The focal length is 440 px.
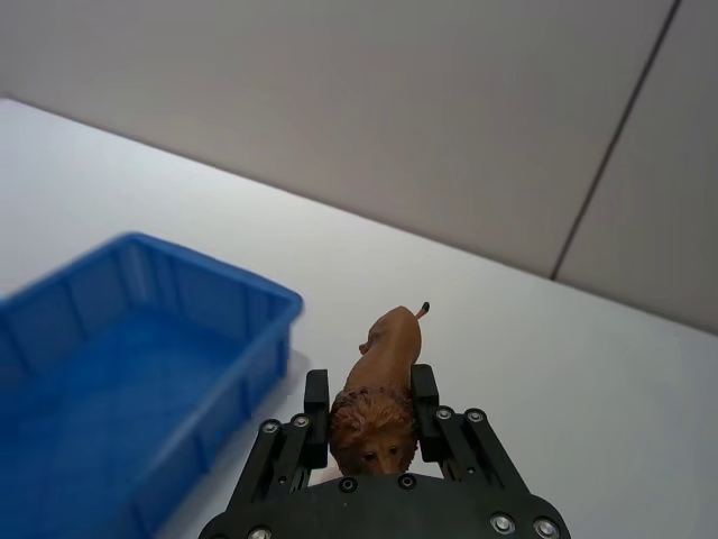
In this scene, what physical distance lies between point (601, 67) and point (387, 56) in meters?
0.215

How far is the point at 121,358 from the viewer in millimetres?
354

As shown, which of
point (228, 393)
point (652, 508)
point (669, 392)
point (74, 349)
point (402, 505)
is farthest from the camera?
point (669, 392)

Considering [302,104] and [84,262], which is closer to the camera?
[84,262]

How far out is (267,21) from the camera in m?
0.525

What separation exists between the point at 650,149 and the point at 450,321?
9.97 inches

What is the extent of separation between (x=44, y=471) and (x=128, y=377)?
80 mm

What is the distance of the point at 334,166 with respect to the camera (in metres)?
0.585

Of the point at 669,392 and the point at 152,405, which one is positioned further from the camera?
the point at 669,392

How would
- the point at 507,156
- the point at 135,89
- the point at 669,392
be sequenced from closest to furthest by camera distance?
the point at 669,392 → the point at 507,156 → the point at 135,89

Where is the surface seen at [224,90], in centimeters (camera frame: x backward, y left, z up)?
(-59.9, 17.9, 24.5)

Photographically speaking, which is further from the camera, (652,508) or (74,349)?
(74,349)

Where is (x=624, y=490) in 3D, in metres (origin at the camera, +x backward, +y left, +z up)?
(-0.314, -0.192, -0.158)

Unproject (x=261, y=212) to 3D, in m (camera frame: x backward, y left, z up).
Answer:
(-0.573, 0.122, 0.074)

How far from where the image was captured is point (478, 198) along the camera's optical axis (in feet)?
1.714

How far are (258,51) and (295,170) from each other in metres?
0.155

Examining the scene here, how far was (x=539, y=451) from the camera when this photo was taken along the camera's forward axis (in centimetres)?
33.2

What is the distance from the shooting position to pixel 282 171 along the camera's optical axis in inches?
24.68

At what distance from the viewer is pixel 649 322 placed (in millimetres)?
474

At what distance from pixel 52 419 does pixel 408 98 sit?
448 mm

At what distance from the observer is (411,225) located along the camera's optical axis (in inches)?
22.82

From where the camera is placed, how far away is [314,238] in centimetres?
54.0

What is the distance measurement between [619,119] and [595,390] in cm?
25.6
